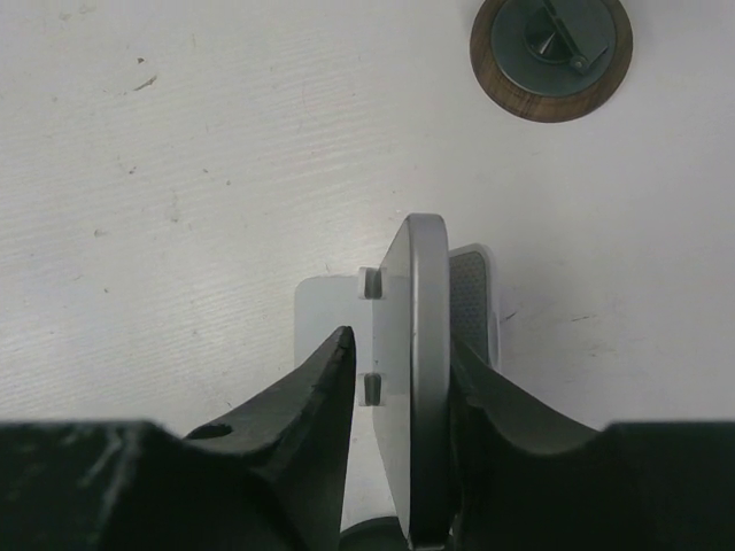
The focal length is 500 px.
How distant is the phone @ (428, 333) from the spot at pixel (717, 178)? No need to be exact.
262 mm

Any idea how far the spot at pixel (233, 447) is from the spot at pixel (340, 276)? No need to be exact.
227 mm

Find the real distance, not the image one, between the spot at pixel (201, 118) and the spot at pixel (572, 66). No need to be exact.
223 mm

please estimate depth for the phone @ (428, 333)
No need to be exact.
97 mm

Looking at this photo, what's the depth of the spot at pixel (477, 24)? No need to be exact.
293 mm

